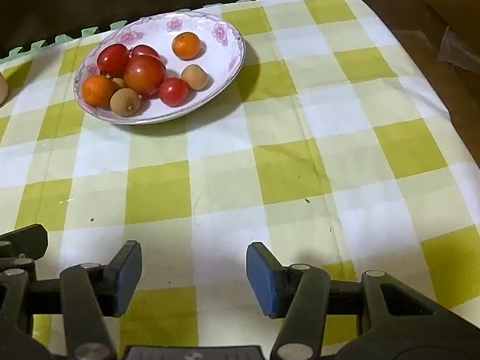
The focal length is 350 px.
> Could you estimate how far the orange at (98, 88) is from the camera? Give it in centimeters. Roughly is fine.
Approx. 32 centimeters.
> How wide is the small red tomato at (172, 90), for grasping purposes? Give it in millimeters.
Approx. 29 millimeters.
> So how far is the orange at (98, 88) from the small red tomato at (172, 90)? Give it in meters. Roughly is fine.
Approx. 0.07 meters.
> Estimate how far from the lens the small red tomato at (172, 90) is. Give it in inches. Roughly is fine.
Approx. 13 inches.
